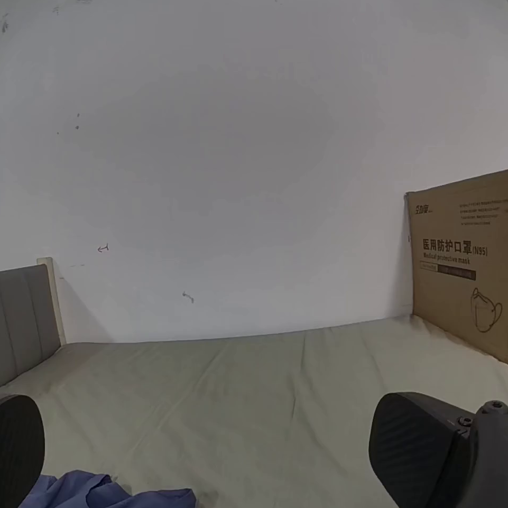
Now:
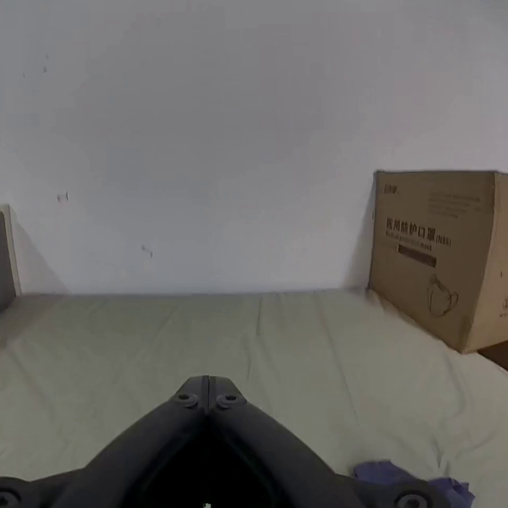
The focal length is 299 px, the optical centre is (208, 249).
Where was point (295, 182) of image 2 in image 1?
[328, 215]
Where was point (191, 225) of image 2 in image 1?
[230, 269]
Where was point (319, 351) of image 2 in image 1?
[365, 380]
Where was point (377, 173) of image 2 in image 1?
[406, 195]
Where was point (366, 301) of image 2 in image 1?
[411, 327]
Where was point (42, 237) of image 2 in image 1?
[84, 288]
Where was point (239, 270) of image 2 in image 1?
[280, 310]
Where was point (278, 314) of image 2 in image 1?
[322, 349]
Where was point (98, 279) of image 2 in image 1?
[141, 327]
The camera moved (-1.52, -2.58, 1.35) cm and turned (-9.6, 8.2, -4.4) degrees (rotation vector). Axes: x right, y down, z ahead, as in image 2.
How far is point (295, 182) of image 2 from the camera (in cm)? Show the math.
Same point in image 1: (328, 215)
Lens distortion: too large to triangulate
Depth ≈ 108.6 cm
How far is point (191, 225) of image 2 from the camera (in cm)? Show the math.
Same point in image 1: (230, 269)
Lens distortion: small
With the camera's turn undone = (230, 269) rotated by (9.6, -8.2, 4.4) degrees = (187, 219)
Parallax in y = 219 - 225 = -6 px, too small to triangulate
Depth ≈ 110.8 cm
